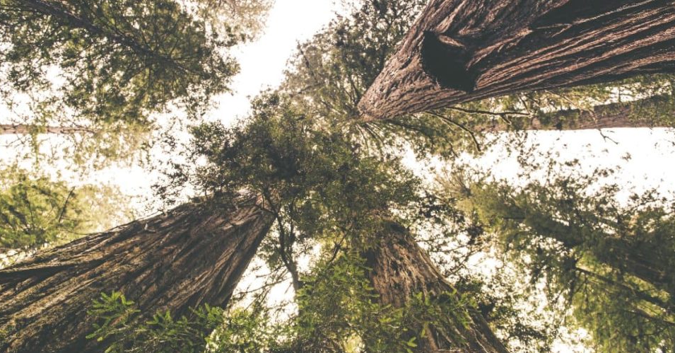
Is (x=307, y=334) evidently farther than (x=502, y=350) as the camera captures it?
No

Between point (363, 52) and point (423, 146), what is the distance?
11.5 ft

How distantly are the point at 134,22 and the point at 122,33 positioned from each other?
345 mm

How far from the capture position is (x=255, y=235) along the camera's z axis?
18.2 feet

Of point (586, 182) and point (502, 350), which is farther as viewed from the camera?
point (586, 182)

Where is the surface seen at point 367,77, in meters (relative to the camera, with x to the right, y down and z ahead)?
(0.89, -2.91, 7.47)

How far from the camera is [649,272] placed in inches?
207

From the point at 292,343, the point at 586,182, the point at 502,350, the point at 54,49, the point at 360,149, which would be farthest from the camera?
the point at 360,149

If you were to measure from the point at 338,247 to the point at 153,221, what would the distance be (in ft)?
10.8

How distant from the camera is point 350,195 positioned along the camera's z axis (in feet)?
10.9

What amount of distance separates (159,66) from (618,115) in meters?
14.3

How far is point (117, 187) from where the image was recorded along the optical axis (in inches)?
343

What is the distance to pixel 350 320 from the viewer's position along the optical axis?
2.42 metres

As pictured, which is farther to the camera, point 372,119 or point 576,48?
point 372,119

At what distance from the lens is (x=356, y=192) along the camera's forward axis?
3.33 m

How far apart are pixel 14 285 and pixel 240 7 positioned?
42.8ft

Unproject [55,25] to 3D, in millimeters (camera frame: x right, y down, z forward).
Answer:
(-5599, -3000, 4963)

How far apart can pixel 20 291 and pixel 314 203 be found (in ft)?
10.6

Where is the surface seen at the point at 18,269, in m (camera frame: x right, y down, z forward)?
(-3.55, 1.04, 2.76)

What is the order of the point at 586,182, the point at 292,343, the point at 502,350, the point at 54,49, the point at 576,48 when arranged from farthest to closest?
the point at 586,182, the point at 54,49, the point at 502,350, the point at 292,343, the point at 576,48

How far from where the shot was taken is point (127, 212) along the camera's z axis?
8.45 metres

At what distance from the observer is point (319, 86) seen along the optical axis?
27.4 ft

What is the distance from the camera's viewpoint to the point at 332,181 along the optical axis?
3358 millimetres
